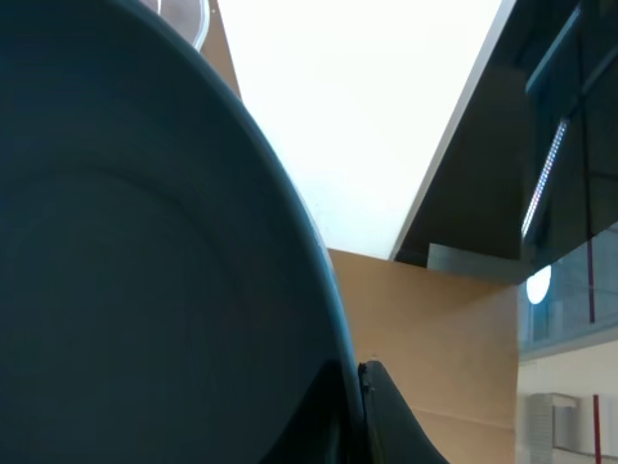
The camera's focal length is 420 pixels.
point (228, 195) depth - 0.4 feet
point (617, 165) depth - 4.9 feet
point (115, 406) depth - 0.5 feet
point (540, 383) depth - 7.3 feet
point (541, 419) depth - 7.0 feet
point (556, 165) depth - 5.3 feet
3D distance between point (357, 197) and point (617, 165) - 4.0 feet
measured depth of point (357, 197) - 3.2 feet
